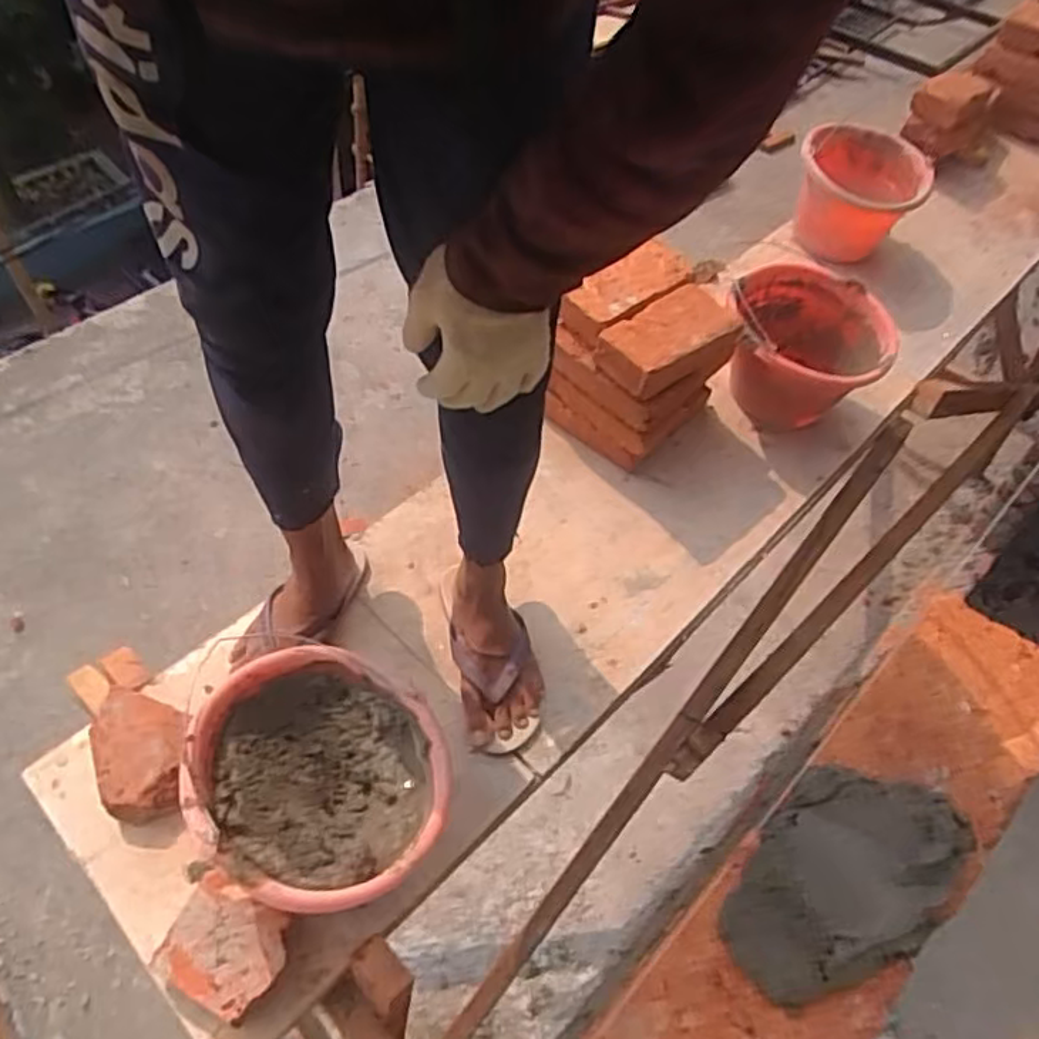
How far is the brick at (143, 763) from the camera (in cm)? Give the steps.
Opposite edges: (135, 690), (135, 824)
Physical size ~ 14.6 cm
Apparent size = 824 - 690 = 134 px
Focal length ~ 800 px
Distance = focal length * physical size / apparent size = 800 * 14.6 / 134 = 87.2 cm
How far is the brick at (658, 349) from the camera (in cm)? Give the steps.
Opposite edges: (605, 375), (732, 305)
Physical size ~ 19.8 cm
Apparent size = sqrt((732 - 605)**2 + (375 - 305)**2) = 145 px
Distance = focal length * physical size / apparent size = 800 * 19.8 / 145 = 109.2 cm
